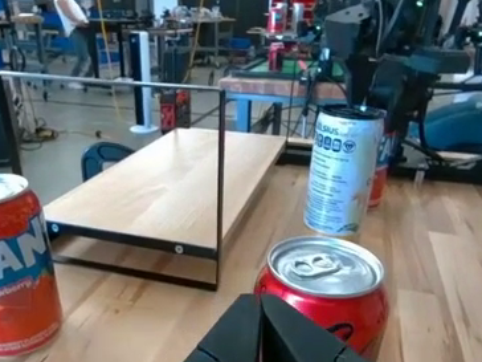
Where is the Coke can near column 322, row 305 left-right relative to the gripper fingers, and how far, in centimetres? right 3.2 cm
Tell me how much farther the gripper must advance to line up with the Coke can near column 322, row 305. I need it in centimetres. 6.4 cm
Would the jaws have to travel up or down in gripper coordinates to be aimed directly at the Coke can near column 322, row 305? down
